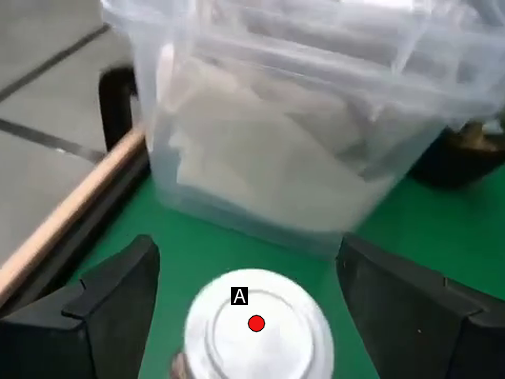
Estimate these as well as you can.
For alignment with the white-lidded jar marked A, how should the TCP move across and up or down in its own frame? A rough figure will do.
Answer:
Right: 0.00 m and down: 0.02 m.
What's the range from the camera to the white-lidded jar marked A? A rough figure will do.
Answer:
0.10 m.
